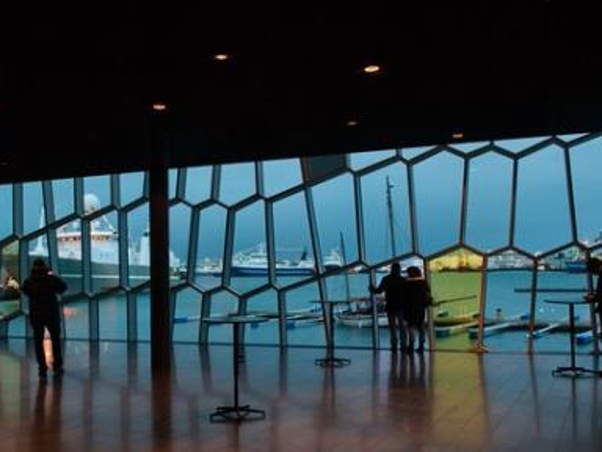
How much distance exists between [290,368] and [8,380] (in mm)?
3048

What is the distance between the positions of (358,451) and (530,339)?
5.61m

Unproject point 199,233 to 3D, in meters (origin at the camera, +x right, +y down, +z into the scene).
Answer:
(-1.65, 0.12, 11.73)

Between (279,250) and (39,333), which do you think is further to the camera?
(279,250)

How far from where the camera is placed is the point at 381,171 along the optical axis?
1081cm

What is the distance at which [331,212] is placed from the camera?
10958 mm

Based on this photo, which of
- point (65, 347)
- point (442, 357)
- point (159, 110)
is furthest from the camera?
point (65, 347)

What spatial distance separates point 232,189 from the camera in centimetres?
1168

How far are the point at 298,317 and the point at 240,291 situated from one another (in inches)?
67.7

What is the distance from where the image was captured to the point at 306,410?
5.64 meters

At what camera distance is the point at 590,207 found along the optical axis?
9585 millimetres

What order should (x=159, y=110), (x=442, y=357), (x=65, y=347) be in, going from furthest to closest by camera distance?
(x=65, y=347), (x=442, y=357), (x=159, y=110)

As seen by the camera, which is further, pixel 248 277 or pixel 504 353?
pixel 248 277

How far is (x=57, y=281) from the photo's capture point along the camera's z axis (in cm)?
760

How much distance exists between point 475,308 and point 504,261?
0.76 meters

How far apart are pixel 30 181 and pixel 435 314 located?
661 centimetres

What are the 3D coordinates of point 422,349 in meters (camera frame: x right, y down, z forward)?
(1.57, 1.60, 9.44)

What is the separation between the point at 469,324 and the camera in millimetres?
9858

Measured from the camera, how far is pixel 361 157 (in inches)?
431

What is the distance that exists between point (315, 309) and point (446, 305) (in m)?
1.93

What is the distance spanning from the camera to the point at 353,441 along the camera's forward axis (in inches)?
179

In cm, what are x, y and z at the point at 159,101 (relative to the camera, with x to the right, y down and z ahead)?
(-122, -107, 622)

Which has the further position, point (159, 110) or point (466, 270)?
point (466, 270)
